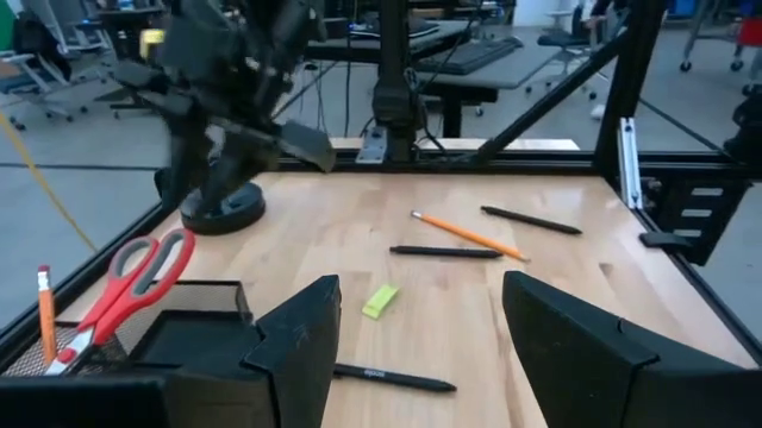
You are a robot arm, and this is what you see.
Question: Which direction, left or right, do you sweep the red handle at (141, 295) to get it farther from the gripper, as the camera sees it?
Answer: left

Question: Which way should the wrist camera pan, right or left, to push the red handle out of the image soonest?
Answer: right

